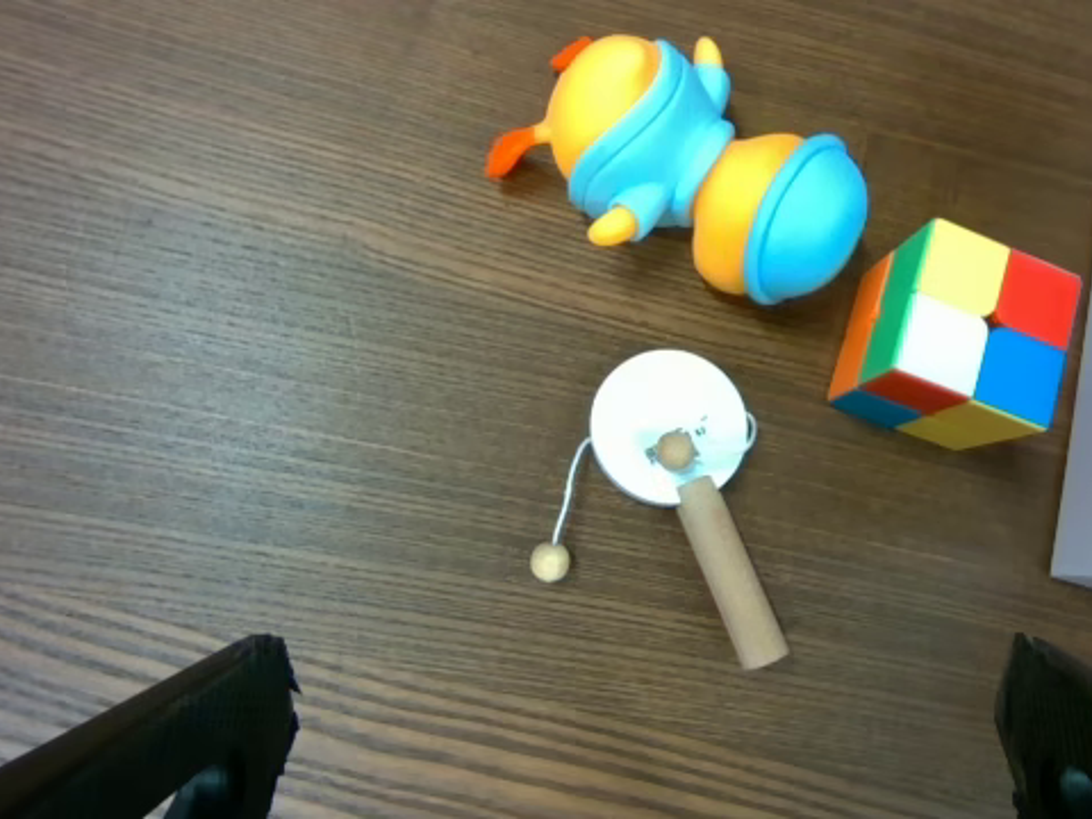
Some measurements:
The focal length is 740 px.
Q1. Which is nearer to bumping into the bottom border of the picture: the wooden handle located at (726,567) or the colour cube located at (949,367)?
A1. The wooden handle

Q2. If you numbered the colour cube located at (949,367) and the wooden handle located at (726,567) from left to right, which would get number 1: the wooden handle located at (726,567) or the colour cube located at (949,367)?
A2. The wooden handle

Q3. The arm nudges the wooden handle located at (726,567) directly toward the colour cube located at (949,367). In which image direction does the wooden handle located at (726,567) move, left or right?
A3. Right

